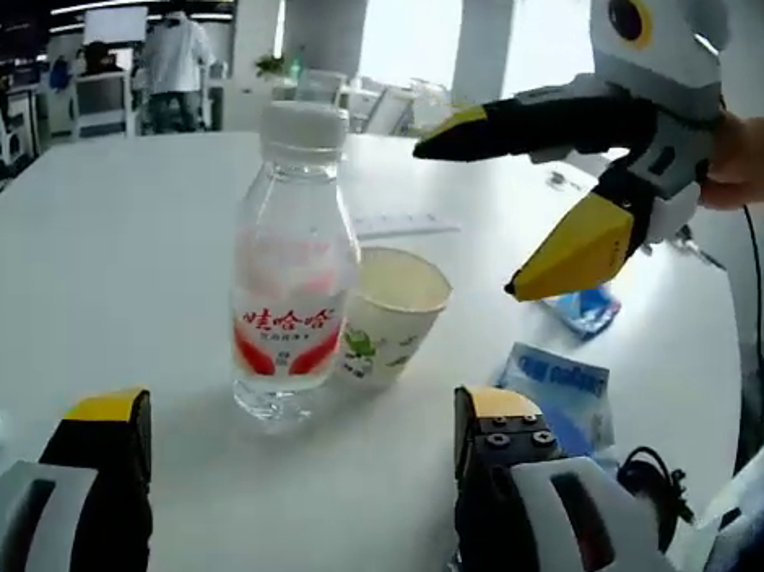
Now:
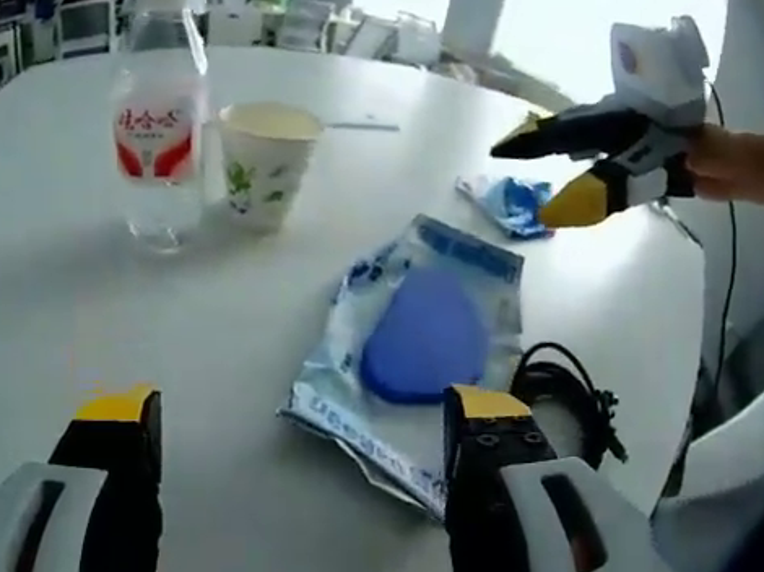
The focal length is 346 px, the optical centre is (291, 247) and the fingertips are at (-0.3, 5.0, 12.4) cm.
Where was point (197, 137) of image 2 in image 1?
[342, 328]
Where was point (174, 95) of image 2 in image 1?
[329, 293]
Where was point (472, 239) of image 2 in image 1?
[566, 361]
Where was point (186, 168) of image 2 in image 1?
[326, 362]
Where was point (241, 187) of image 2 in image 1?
[362, 354]
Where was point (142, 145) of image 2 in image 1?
[279, 347]
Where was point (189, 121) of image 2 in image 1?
[340, 316]
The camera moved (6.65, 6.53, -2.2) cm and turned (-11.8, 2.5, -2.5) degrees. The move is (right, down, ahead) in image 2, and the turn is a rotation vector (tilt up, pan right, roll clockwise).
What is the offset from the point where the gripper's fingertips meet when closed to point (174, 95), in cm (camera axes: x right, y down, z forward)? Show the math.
Match in image 1: (329, 293)
Lens distortion: too large to triangulate
Depth ≈ 15.4 cm
Right of the camera ≈ -5.9 cm
Down from the camera ≈ -7.7 cm
From the fingertips = (right, down, depth) - fingertips = (-5.9, -7.7, 15.4) - (-0.3, 5.0, 12.4) = (-5.6, -12.7, 3.0) cm
Between the fingers? no
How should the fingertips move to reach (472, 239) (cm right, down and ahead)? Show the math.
Match in image 1: (566, 361)
Lens distortion: too large to triangulate
Depth ≈ 25.2 cm
Right of the camera ≈ 14.5 cm
Down from the camera ≈ -0.6 cm
From the fingertips = (right, down, depth) - fingertips = (14.5, -0.6, 25.2) - (-0.3, 5.0, 12.4) = (14.8, -5.6, 12.8) cm
Between the fingers? no
